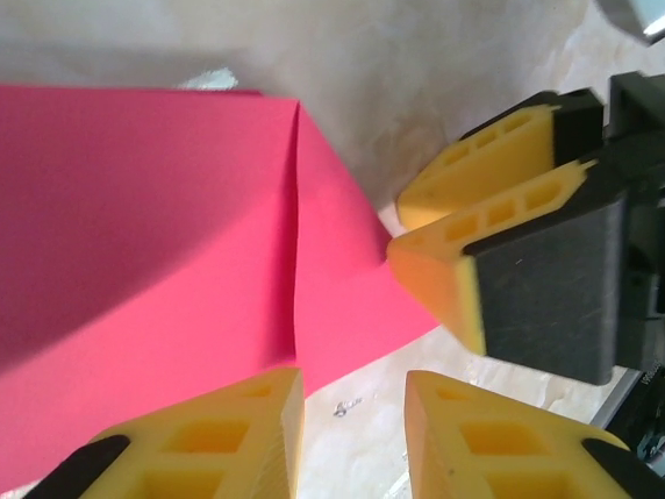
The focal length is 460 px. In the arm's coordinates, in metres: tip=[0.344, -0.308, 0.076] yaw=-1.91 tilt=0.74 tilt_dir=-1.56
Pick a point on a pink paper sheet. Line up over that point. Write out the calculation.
Pink paper sheet: pixel (187, 243)
Going straight down, the gripper lands at: (225, 303)
Gap right in the picture ≈ -0.010 m
Gap up in the picture ≈ 0.020 m
Picture right, in the arm's axes = (cos(yaw), sin(yaw)) = (cos(-1.91), sin(-1.91)) = (-0.333, -0.943)
Picture up, in the arm's axes = (-sin(yaw), cos(yaw)) = (0.943, -0.333)
Move = gap right × picture right + gap up × picture up = -0.010 × (-0.333, -0.943) + 0.020 × (0.943, -0.333) = (0.022, 0.003) m
Goal = tip + move = (0.344, -0.308) + (0.022, 0.003) = (0.366, -0.305) m
Length of the move = √(0.022² + 0.003²) = 0.022 m
Lined up before the move (within 0.02 m)? 0.022 ≥ 0.02, so no
